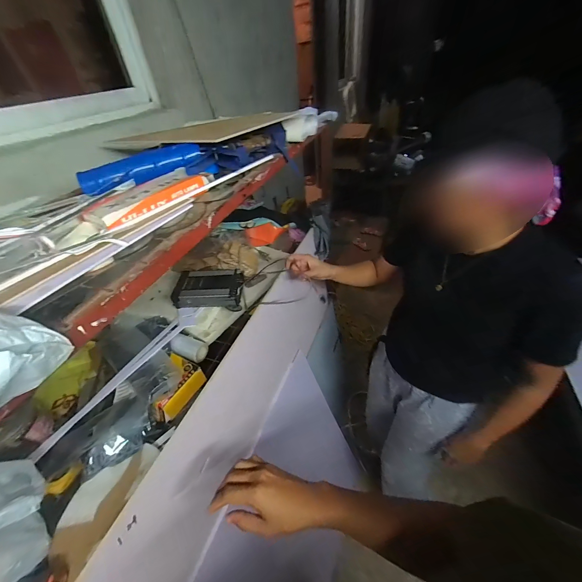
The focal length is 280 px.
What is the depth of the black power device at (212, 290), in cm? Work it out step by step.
Endpoints: (173, 288), (242, 290)
Real size: about 19.6 cm
Size in pixels = sqrt((242 - 173)^2 + (290 - 288)^2) = 69 px
Distance = focal length * real size / size in pixels = 280 * 19.6 / 69 = 79.5 cm
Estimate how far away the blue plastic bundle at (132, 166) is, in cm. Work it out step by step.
Endpoints: (79, 188), (201, 148)
Real size: about 25.0 cm
Size in pixels = sqrt((201 - 79)^2 + (188 - 148)^2) = 128 px
Distance = focal length * real size / size in pixels = 280 * 25.0 / 128 = 54.7 cm
